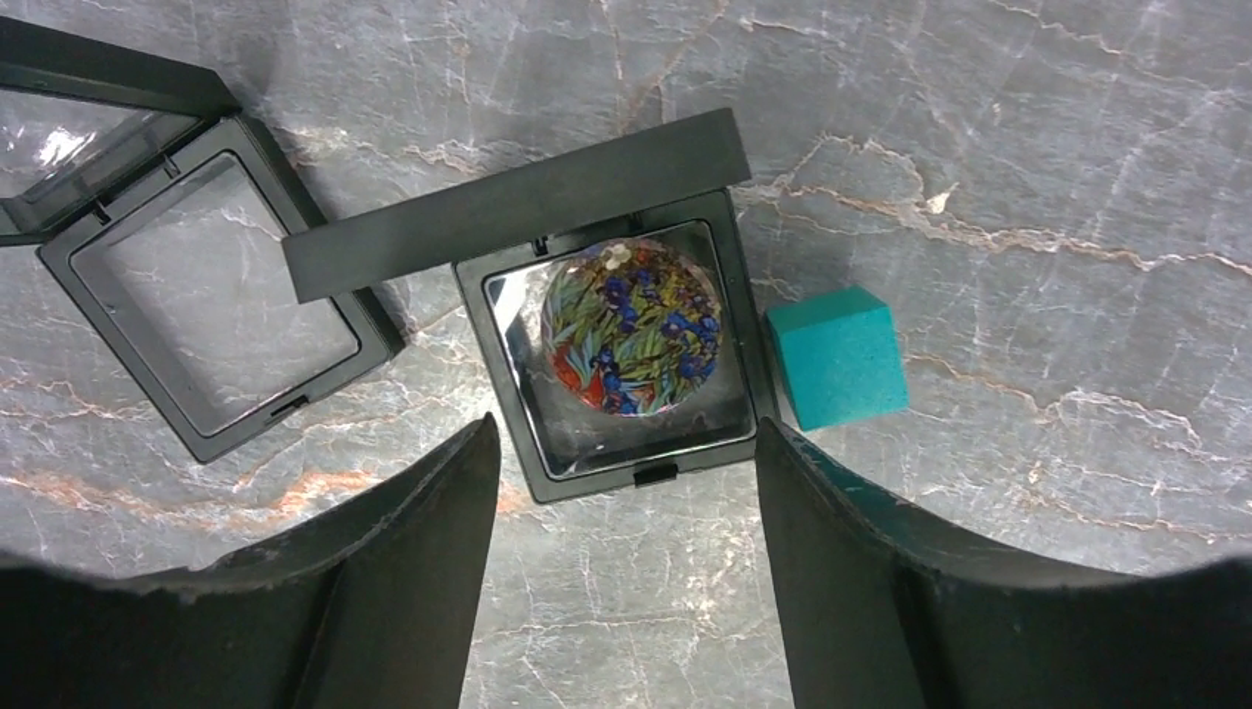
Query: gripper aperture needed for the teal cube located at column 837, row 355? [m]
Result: 0.026 m.
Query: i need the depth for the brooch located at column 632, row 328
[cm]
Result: 15.2 cm.
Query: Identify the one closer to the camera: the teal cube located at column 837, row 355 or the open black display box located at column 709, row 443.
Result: The teal cube.
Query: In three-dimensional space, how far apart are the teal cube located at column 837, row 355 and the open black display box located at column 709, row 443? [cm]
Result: 4.5 cm.
